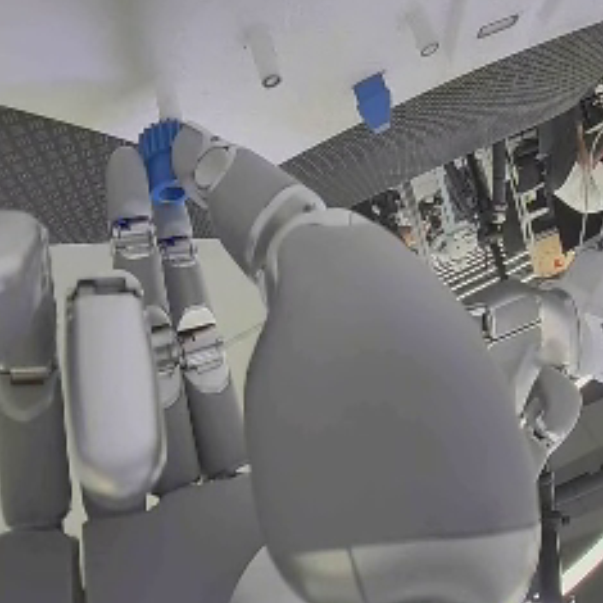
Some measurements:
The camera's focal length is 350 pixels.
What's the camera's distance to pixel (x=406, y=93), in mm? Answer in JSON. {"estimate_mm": 231}
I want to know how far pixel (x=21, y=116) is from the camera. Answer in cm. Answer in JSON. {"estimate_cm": 10.3}
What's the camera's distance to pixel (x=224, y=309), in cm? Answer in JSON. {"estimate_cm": 128.3}
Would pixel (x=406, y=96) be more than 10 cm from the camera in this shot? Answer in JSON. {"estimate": true}
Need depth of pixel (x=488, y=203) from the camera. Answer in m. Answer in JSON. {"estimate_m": 0.727}
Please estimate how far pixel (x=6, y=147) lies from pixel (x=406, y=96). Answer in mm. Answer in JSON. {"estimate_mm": 254}
